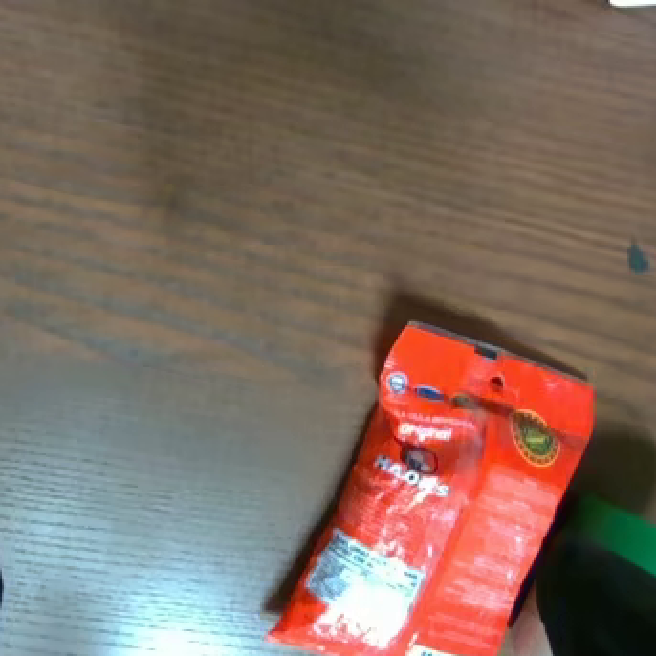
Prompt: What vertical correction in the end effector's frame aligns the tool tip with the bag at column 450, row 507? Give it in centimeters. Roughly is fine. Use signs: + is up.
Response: -11

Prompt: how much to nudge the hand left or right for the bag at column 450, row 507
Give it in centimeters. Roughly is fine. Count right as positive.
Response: 8

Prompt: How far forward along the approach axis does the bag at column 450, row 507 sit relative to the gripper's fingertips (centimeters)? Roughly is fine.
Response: 14

